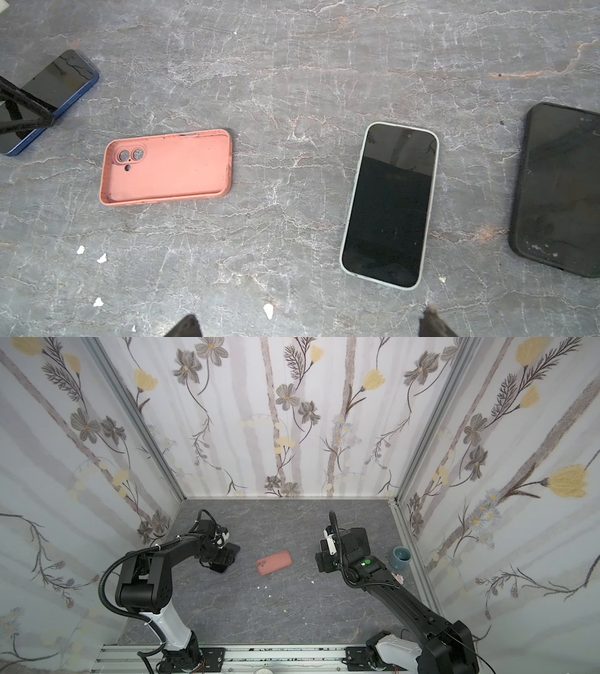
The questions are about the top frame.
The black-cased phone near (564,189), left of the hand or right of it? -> right
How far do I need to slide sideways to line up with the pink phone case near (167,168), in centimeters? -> left: 15.9 cm
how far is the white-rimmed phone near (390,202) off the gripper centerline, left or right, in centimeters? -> right: 8.4 cm
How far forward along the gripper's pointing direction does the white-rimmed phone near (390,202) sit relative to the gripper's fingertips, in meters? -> around 0.153 m
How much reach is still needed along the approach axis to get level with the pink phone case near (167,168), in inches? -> around 8.4 in
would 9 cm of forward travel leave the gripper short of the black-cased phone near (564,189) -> yes
